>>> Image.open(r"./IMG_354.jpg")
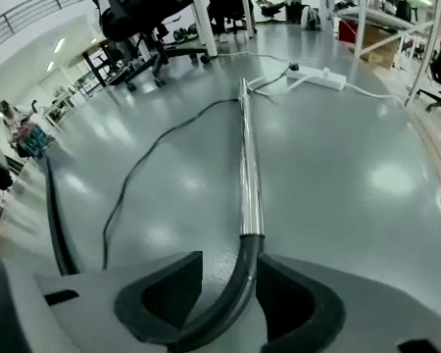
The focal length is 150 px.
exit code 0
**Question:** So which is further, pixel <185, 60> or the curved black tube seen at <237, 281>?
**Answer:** pixel <185, 60>

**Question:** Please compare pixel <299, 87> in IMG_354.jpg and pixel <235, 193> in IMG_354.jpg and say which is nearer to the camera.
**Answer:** pixel <235, 193> in IMG_354.jpg

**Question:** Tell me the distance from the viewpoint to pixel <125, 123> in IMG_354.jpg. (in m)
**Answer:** approx. 0.621 m

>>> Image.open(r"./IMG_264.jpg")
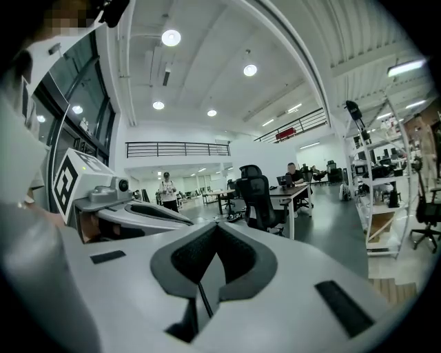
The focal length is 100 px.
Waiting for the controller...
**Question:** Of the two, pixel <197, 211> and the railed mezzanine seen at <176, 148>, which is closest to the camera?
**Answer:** pixel <197, 211>

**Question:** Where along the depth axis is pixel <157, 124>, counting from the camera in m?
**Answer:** approx. 5.260 m

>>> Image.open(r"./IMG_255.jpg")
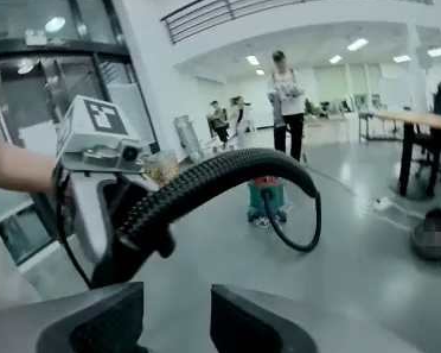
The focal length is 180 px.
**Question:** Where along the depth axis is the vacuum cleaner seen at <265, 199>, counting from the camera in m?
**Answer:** approx. 1.504 m

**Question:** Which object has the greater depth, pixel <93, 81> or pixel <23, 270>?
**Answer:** pixel <93, 81>

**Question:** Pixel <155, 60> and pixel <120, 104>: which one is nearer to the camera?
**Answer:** pixel <120, 104>

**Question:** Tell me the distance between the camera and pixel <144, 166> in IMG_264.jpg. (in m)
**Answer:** approx. 4.530 m

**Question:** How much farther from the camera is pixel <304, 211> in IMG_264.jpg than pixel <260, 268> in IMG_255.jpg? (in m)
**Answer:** 0.959 m

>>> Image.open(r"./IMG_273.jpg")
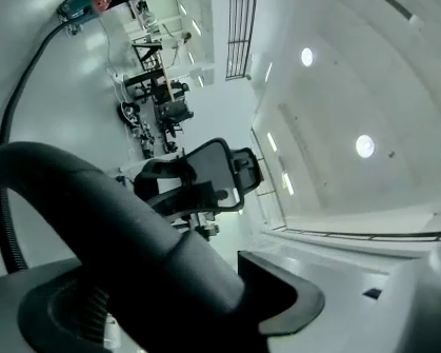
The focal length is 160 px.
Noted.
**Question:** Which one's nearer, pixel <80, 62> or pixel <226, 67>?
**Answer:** pixel <80, 62>

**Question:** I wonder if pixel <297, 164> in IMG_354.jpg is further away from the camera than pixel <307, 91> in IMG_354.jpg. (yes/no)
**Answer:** no

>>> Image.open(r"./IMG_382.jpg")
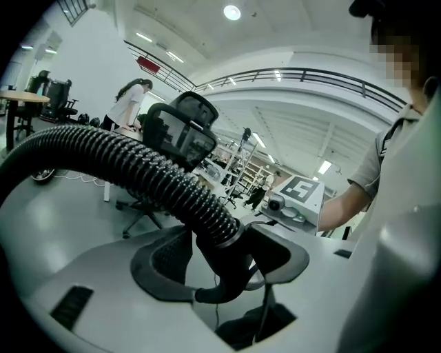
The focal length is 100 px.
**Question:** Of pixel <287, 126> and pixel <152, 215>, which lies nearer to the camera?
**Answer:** pixel <152, 215>

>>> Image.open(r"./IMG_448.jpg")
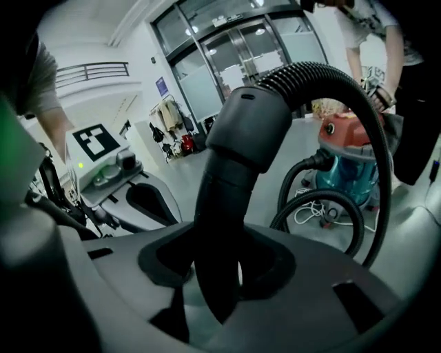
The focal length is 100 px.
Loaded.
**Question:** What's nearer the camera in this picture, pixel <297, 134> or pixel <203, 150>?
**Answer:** pixel <297, 134>

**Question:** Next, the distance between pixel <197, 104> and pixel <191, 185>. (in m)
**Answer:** approx. 2.401 m

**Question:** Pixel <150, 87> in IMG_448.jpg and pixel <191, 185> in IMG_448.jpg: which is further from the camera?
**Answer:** pixel <150, 87> in IMG_448.jpg

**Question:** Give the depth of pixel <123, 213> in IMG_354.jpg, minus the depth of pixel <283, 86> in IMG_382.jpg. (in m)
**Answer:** -1.087 m

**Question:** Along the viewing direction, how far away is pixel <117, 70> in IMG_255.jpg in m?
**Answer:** approx. 2.933 m

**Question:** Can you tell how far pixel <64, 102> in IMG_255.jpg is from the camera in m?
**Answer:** approx. 1.825 m

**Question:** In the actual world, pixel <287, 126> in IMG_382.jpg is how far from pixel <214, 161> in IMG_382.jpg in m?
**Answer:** approx. 2.339 m

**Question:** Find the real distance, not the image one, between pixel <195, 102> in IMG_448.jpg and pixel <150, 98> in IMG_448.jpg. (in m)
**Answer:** approx. 1.368 m

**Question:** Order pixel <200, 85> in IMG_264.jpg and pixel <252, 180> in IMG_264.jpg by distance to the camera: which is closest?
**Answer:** pixel <252, 180> in IMG_264.jpg

